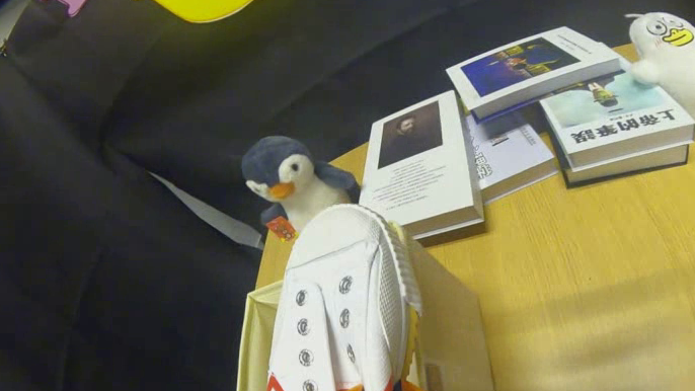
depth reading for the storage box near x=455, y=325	23.4cm.
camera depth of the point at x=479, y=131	47.2cm.
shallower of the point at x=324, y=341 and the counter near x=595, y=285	The point at x=324, y=341.
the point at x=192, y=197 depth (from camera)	101.4cm.
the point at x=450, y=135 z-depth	44.6cm.
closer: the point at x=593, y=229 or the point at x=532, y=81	The point at x=593, y=229.
